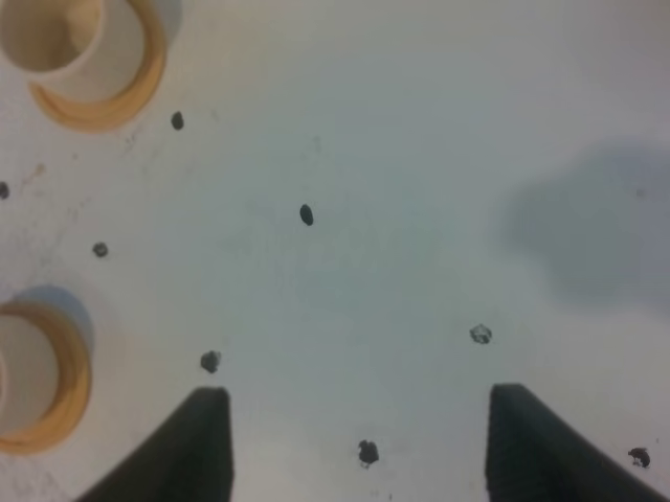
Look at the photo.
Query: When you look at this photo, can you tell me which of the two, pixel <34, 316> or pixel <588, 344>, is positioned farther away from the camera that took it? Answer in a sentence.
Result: Given pixel <34, 316> and pixel <588, 344>, the farther one from the lens is pixel <34, 316>.
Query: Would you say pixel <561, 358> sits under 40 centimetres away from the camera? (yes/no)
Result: Yes.
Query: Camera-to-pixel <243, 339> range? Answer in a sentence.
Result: The range from the camera to pixel <243, 339> is 29.0 centimetres.
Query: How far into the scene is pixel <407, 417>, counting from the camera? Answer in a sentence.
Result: Looking through the camera, pixel <407, 417> is about 27.2 centimetres away.
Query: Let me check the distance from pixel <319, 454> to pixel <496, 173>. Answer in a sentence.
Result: The Euclidean distance from pixel <319, 454> to pixel <496, 173> measures 14.3 centimetres.
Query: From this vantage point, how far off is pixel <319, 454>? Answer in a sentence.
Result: Measured from the camera, pixel <319, 454> is 28.0 centimetres away.
